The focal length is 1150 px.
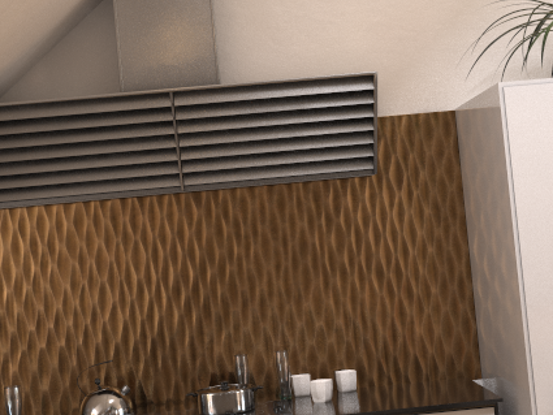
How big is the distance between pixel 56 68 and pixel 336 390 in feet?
5.55

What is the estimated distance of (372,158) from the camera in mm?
4535

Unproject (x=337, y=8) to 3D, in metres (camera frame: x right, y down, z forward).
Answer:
(0.25, -0.80, 4.63)

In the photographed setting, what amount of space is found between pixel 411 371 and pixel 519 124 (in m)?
1.23

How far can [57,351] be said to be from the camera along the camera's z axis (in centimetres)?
455

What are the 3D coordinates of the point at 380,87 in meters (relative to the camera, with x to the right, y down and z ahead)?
(0.42, -0.48, 4.63)

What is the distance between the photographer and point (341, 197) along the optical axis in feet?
15.1

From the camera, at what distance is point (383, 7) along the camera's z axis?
464cm

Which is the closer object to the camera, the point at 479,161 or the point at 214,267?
the point at 479,161

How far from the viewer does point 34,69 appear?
4.58 metres

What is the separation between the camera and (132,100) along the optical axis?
427 centimetres

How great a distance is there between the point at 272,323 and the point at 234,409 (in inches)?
20.7

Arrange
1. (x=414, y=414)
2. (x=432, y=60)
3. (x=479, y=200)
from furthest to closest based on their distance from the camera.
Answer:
(x=432, y=60), (x=479, y=200), (x=414, y=414)

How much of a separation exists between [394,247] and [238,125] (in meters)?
0.81

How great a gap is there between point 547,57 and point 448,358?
1281 mm

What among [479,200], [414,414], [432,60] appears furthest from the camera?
[432,60]

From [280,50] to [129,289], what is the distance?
3.70 feet

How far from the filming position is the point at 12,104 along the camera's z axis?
4.22 meters

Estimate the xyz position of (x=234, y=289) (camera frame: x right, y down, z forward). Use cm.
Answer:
(-16, 32, 458)

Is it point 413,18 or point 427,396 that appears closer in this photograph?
point 427,396

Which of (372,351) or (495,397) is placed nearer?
(495,397)

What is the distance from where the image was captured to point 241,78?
4.61 meters

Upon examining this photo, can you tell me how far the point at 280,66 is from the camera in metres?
4.62
